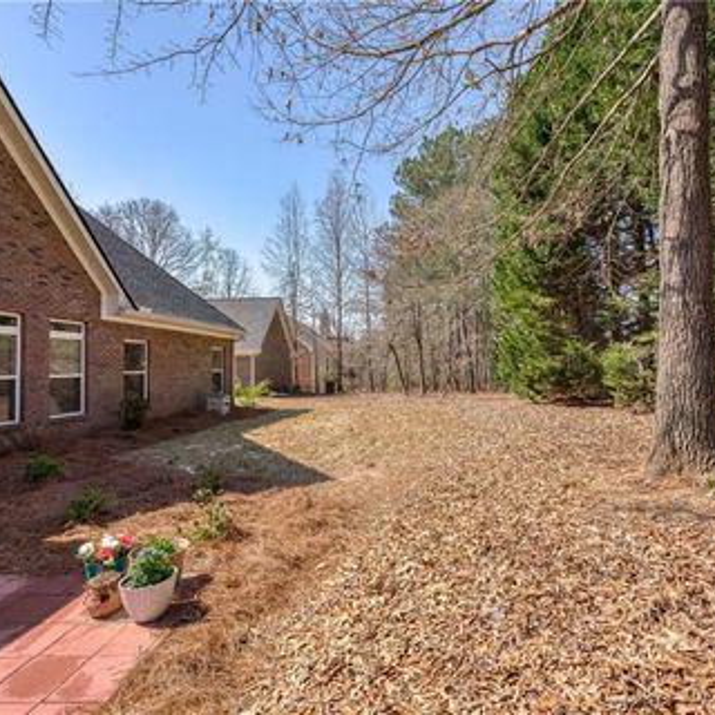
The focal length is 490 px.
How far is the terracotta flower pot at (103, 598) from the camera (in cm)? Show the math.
Edges: (103, 572), (103, 619)
Real span ≈ 29.7 cm
Span in the image = 619 − 572 = 47 px
Distance = focal length × real span ÷ span in the image = 490 × 29.7 ÷ 47 = 309.6 cm
